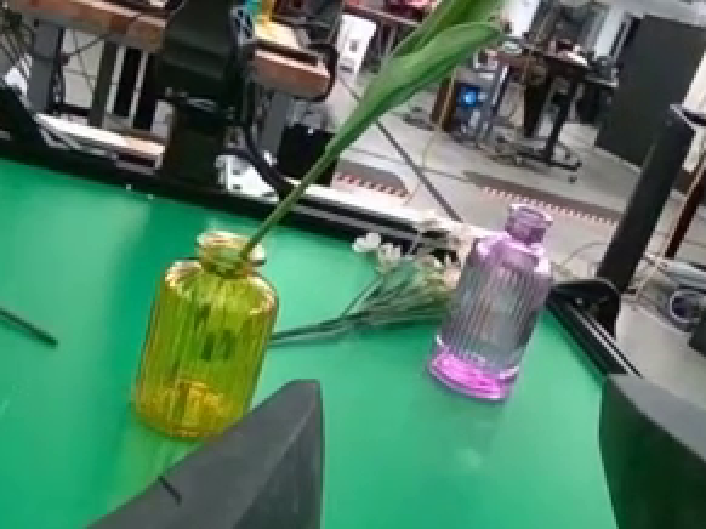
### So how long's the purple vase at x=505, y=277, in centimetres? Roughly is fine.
13

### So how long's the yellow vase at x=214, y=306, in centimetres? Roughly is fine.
10

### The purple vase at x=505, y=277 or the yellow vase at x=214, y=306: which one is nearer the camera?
yellow vase

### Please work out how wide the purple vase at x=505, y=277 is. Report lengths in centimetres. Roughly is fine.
6

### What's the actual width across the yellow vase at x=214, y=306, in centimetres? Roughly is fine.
6

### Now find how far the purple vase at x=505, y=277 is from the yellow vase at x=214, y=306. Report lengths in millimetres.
221

